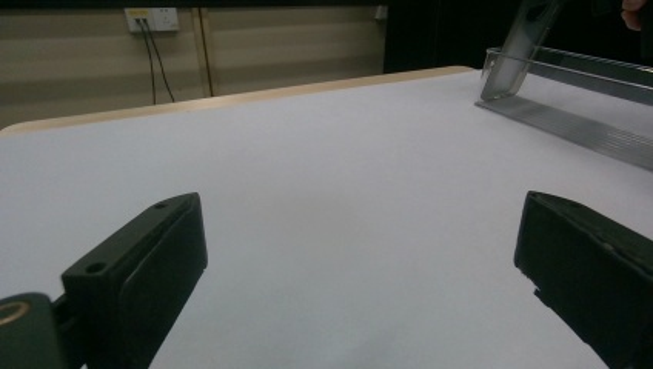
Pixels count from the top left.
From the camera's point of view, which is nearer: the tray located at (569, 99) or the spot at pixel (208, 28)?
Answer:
tray located at (569, 99)
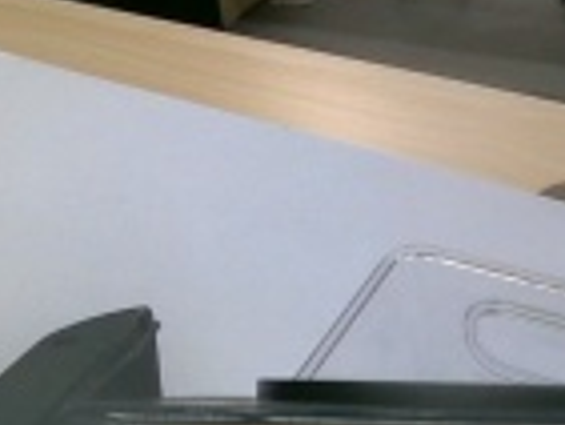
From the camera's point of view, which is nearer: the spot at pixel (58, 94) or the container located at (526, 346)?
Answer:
container located at (526, 346)
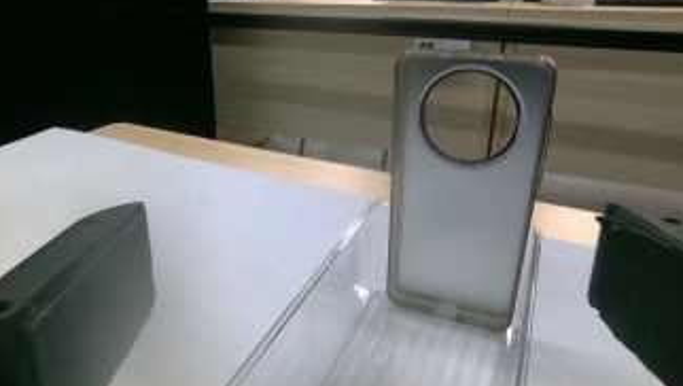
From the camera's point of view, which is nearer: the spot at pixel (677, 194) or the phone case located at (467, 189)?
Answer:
phone case located at (467, 189)
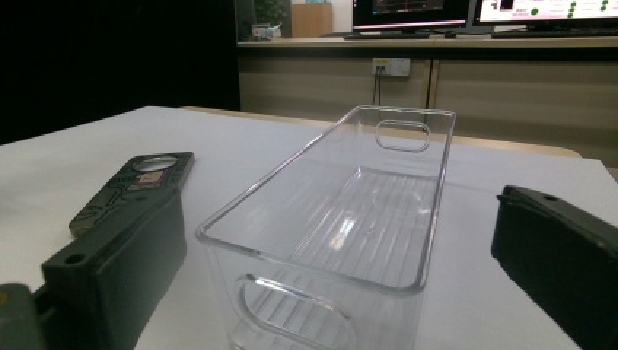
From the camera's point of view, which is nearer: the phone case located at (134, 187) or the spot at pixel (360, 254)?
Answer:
spot at pixel (360, 254)
